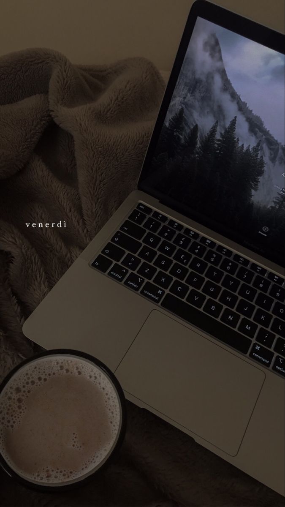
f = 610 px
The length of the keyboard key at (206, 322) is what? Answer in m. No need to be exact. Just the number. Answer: 0.09
